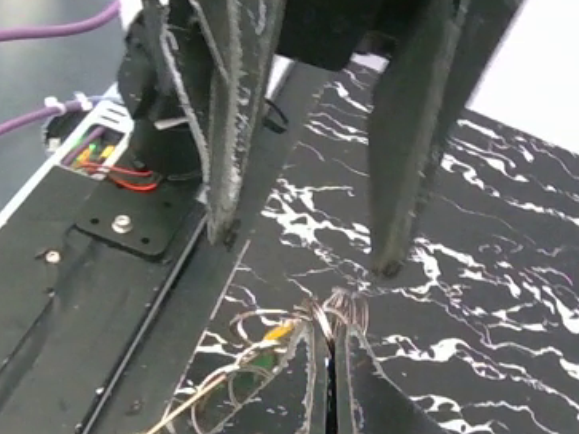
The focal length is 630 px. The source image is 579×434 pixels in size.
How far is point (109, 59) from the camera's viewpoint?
1.993ft

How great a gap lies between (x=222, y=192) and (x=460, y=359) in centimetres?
37.6

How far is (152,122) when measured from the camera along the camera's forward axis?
1.457 ft

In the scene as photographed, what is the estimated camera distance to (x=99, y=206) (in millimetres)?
485

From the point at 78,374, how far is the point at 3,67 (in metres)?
0.31

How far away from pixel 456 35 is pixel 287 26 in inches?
2.43

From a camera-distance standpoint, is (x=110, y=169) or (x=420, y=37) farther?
(x=110, y=169)

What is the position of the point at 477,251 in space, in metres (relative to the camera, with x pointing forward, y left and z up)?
(0.551, -0.170, -0.031)

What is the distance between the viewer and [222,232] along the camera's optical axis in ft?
0.49

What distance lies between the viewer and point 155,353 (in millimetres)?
430

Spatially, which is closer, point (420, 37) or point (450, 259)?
point (420, 37)

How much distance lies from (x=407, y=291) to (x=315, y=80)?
0.27 m

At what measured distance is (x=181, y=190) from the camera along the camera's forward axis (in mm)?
509

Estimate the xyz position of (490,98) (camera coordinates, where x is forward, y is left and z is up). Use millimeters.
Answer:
(711, -231, 136)

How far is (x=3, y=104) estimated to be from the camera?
54.3cm

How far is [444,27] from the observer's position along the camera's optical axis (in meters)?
0.15

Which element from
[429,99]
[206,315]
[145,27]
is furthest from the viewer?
[206,315]

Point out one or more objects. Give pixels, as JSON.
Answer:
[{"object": "yellow key", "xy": [279, 331]}]
